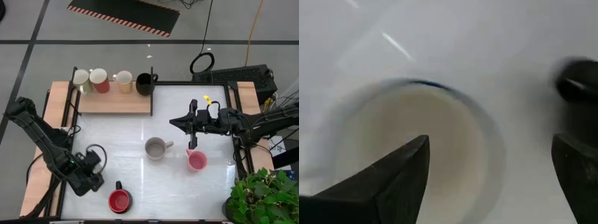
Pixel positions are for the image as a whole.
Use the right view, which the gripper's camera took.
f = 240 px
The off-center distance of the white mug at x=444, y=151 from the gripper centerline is 0.03 m left.
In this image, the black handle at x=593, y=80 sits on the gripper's right.
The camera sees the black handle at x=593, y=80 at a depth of 0.15 m.
